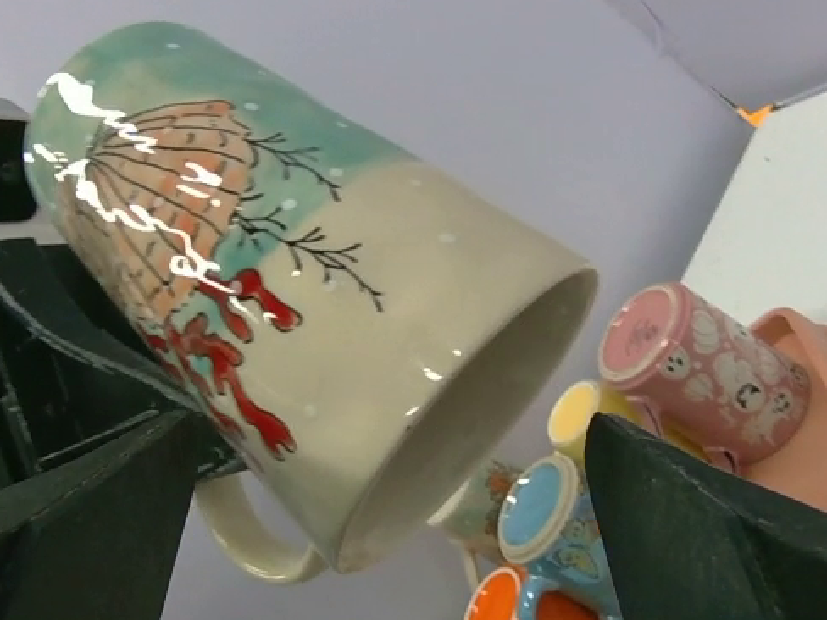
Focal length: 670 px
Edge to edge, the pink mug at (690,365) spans 8.0 cm.
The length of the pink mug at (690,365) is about 14.0 cm.
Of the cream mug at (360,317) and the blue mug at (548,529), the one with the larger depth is the blue mug.
